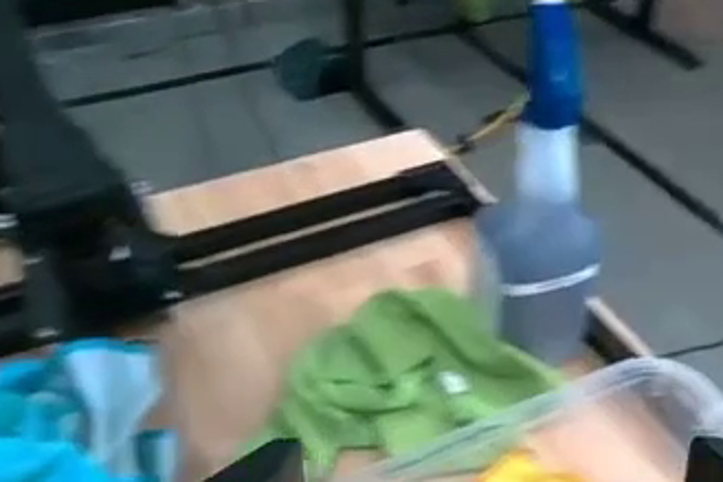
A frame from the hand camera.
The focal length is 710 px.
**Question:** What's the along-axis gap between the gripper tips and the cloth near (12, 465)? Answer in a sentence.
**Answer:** The cloth near (12, 465) lies ahead of the gripper tips, along the gripper axis, by 9 in.

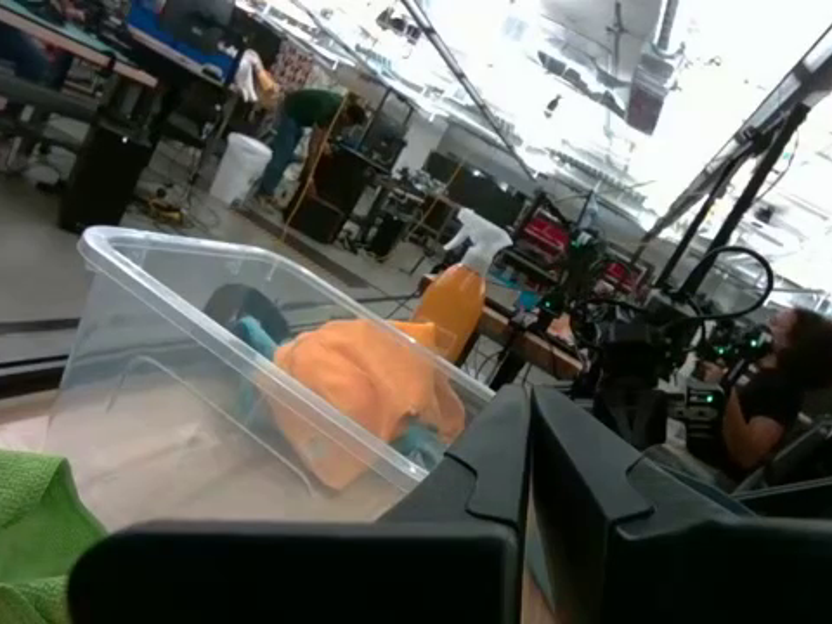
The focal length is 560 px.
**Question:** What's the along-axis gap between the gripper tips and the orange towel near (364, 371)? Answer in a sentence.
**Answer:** The orange towel near (364, 371) lies ahead of the gripper tips, along the gripper axis, by 11 in.

